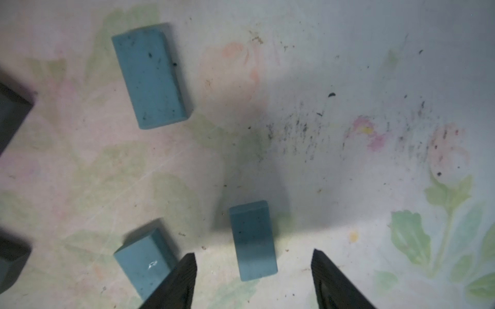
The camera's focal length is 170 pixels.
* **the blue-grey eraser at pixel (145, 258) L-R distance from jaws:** left: 2.5 in
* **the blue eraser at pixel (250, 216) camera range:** 4.2 in
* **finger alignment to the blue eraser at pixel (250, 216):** left: 0.0 in and up: 0.4 in
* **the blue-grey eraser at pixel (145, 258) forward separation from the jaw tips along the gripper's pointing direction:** 0.2 in
